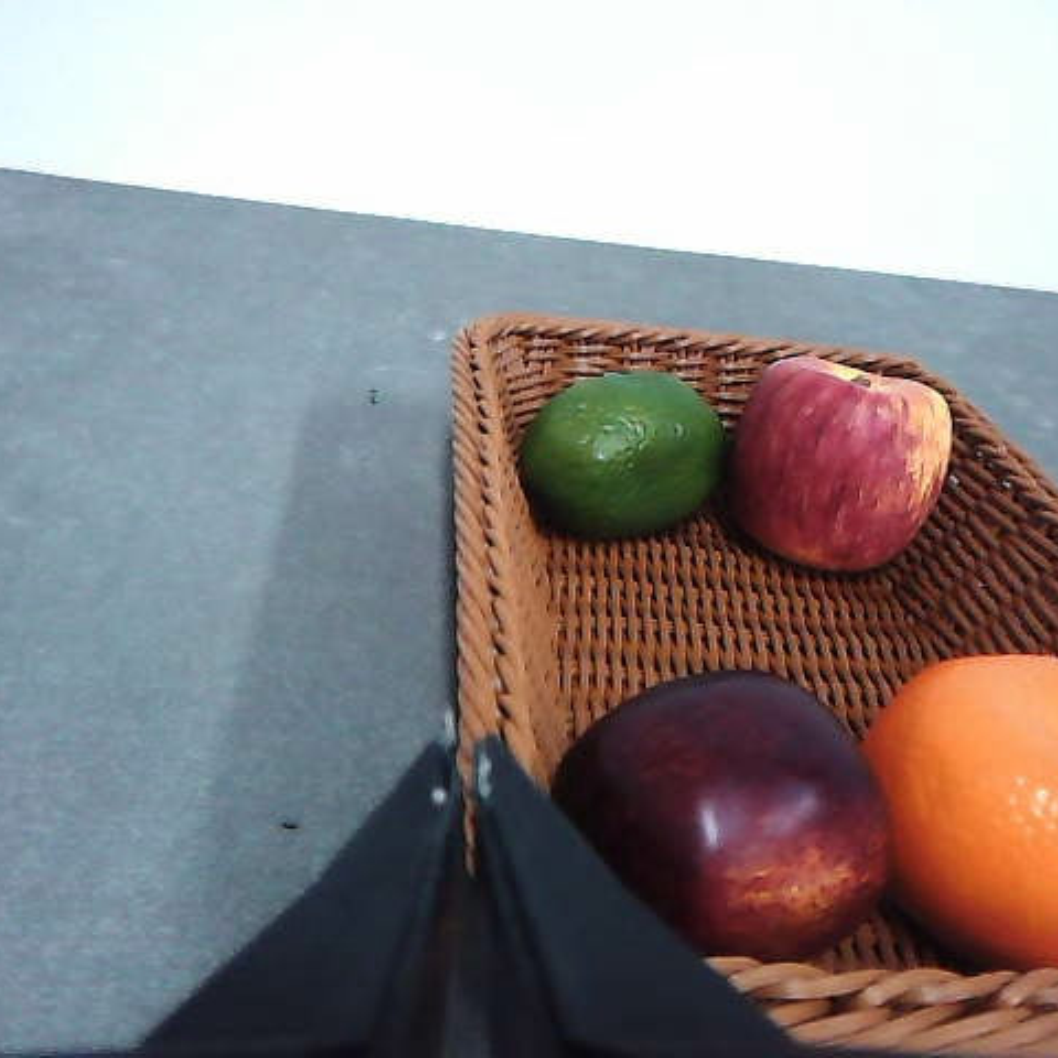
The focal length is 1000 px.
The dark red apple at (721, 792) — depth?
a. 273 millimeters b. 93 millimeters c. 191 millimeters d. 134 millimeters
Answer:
c
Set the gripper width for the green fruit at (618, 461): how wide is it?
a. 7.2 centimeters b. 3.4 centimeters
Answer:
a
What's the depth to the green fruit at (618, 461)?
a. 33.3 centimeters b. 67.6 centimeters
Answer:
a
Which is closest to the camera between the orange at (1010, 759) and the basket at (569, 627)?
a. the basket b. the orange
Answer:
b
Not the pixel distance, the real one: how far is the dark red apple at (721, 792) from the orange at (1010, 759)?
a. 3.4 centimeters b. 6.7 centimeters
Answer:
b
